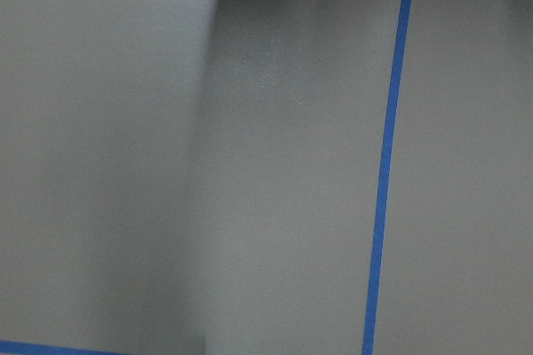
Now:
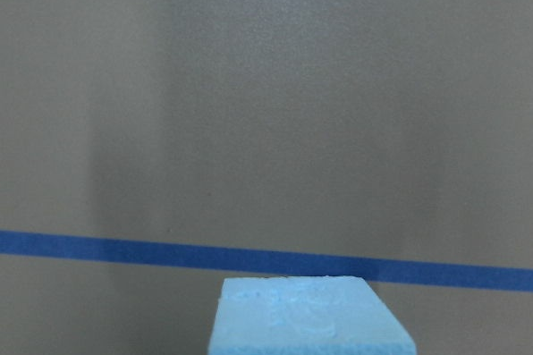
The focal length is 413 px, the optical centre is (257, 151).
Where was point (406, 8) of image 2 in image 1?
[233, 239]
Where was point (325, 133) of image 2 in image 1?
[192, 297]
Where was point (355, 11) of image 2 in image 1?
[209, 239]
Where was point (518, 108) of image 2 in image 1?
[284, 288]
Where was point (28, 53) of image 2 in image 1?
[50, 253]
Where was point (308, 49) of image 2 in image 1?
[186, 257]
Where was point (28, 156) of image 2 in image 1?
[44, 304]
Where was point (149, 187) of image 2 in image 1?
[103, 322]
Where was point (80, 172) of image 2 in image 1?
[70, 313]
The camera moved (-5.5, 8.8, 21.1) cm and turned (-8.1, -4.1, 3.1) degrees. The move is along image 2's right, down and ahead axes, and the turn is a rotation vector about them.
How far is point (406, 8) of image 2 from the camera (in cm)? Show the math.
Match in image 1: (233, 239)
Lens distortion: small
With the camera's turn undone = (233, 239) rotated by (8.1, 4.1, -3.1) degrees = (266, 180)
Shift in y = 180 - 8 = 172 px
Pixels from centre = 180 - 151 = 29 px
Depth = (focal length · move down - pixels from centre · move ahead) / shift = (413 · 8.8 - 29 · 21.1) / 172 = (3634.4 - 611.9) / 172 = 3022.5 / 172 = 17.6 cm
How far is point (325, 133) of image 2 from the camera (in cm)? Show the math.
Match in image 1: (192, 297)
Lens distortion: small
With the camera's turn undone = (192, 297) rotated by (8.1, 4.1, -3.1) degrees = (230, 236)
Shift in y = 236 - 133 = 103 px
Pixels from centre = 236 - 151 = 85 px
Depth = (focal length · move down - pixels from centre · move ahead) / shift = (413 · 8.8 - 85 · 21.1) / 103 = (3634.4 - 1793.5) / 103 = 1840.9 / 103 = 17.9 cm
